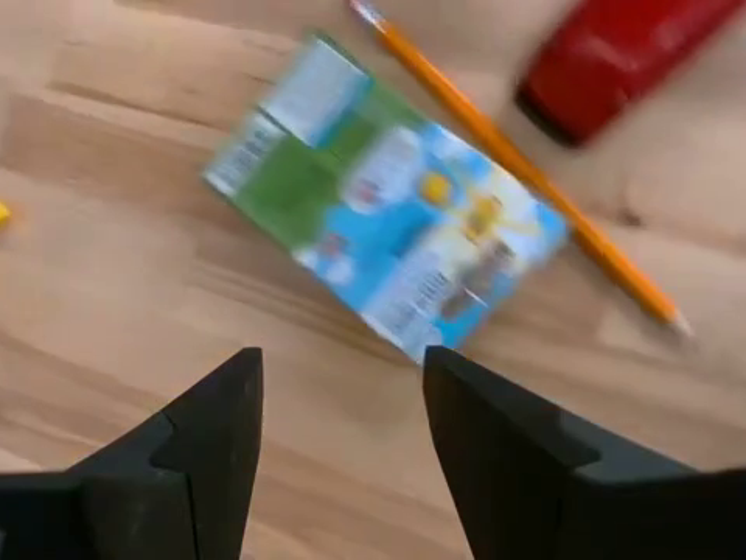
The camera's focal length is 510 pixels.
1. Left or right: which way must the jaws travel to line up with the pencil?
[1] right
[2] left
1
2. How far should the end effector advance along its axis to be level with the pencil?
4in
